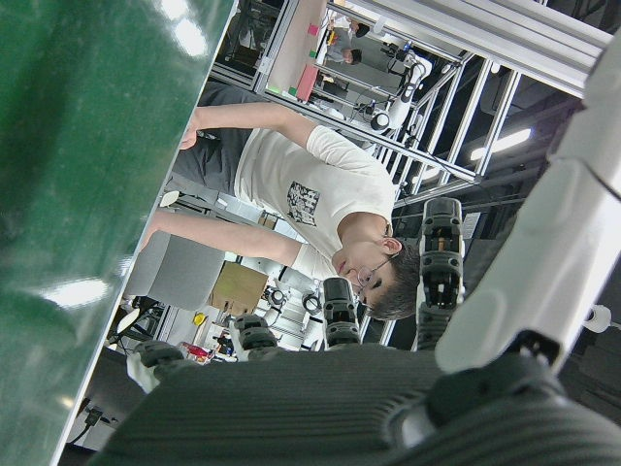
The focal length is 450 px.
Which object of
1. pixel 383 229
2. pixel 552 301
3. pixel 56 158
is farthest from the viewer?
pixel 383 229

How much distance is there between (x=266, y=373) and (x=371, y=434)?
0.027 meters

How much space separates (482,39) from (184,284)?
174.2cm

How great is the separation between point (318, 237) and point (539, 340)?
130.6 centimetres

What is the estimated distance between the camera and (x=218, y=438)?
0.083m

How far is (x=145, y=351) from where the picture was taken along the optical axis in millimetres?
197

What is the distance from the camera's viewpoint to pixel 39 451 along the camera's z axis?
8.41 inches

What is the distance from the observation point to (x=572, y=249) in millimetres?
83

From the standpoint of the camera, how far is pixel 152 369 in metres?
0.184

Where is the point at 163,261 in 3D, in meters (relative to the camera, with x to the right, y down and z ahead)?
(-0.650, 0.112, 1.973)

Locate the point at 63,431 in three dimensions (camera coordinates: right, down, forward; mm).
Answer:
(-129, 101, 232)

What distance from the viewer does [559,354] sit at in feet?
0.270

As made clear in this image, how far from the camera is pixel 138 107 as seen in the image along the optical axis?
0.682ft

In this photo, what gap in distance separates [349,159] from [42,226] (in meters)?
1.187

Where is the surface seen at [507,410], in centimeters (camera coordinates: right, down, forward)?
(3.2, 2.9, 7.4)

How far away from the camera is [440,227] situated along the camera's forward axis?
0.667ft

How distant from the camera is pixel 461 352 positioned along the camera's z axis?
0.090 m

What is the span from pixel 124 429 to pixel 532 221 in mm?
90

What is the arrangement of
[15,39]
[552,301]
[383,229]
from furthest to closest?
[383,229]
[15,39]
[552,301]

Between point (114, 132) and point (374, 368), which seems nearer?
point (374, 368)

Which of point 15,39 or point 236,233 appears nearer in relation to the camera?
point 15,39

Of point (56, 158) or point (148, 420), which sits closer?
point (148, 420)

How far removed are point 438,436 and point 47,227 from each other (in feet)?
0.534
